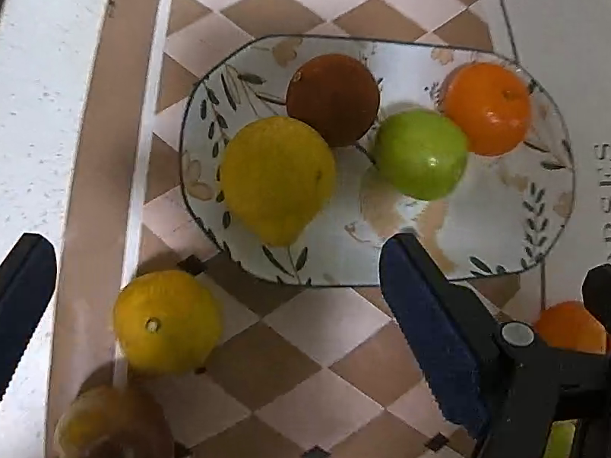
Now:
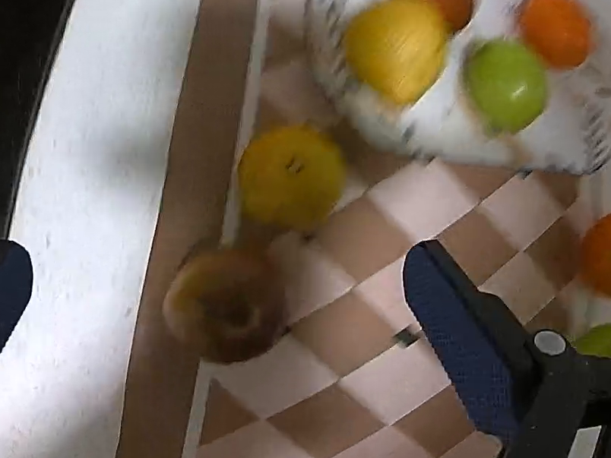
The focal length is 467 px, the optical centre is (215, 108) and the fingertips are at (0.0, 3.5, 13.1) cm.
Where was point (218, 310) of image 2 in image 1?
[97, 451]
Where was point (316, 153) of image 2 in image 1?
[181, 306]
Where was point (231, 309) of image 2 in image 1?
[106, 452]
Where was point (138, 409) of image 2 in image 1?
out of view
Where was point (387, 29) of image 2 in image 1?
[258, 163]
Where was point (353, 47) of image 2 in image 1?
[221, 183]
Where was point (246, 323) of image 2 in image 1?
out of view
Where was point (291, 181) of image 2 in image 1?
[154, 337]
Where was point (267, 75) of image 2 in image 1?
[150, 203]
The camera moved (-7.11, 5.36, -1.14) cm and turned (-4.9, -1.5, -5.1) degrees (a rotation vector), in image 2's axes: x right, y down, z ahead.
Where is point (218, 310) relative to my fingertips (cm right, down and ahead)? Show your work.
Match in image 1: (97, 451)
Lens distortion: too large to triangulate
Depth by eye ≈ 20.6 cm
Right of the camera ≈ 0.2 cm
Down from the camera ≈ 9.5 cm
From the fingertips = (right, down, depth) − fingertips = (0.2, 9.5, 20.6) − (0.0, 3.5, 13.1) = (0.2, 6.0, 7.5) cm
Between the fingers? no
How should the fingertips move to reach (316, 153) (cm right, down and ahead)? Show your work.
Match in image 1: (181, 306)
Lens distortion: large, but it has little effect on this depth
With the camera's turn undone = (181, 306) rotated by (4.9, 1.5, 5.1) degrees = (179, 257)
Parallax in x = 179 − 316 = -137 px
Pixels from centre = 179 − 215 = -36 px
Depth = (focal length × move right − pixels from centre × move ahead) ÷ parallax = (467 × (-7.11) − (-36) × (-1.14)) ÷ (-137) = (-3320.37 − 41.04) ÷ (-137) = -3361.41 ÷ (-137) = 24.5 cm
Right of the camera = (x − centre x) × depth ÷ focal length = (316 − 215) × 24.5 ÷ 467 = 5.3 cm
Down from the camera = (y − centre y) × depth ÷ focal length = (153 − 108) × 24.5 ÷ 467 = 2.4 cm
From the fingertips = (right, down, depth) − fingertips = (5.3, 2.4, 24.5) − (0.0, 3.5, 13.1) = (5.3, -1.1, 11.4) cm
Between the fingers? no
